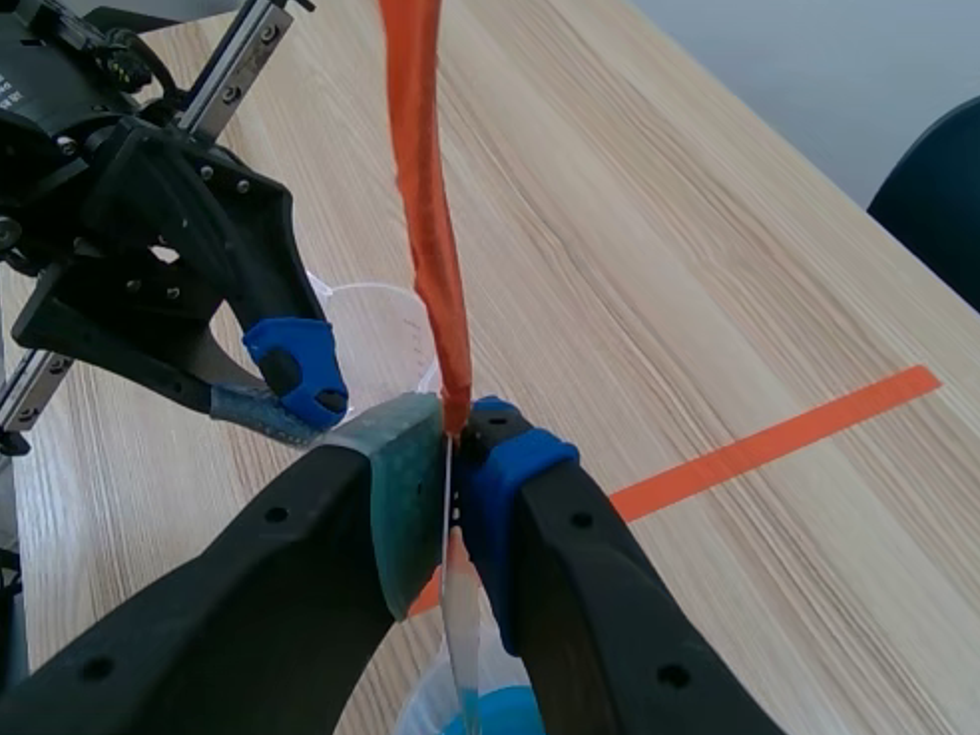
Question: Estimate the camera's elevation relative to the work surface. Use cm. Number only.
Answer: 38.8

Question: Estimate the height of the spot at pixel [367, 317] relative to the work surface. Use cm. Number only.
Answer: 6.6

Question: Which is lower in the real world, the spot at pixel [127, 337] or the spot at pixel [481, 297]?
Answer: spot at pixel [481, 297]

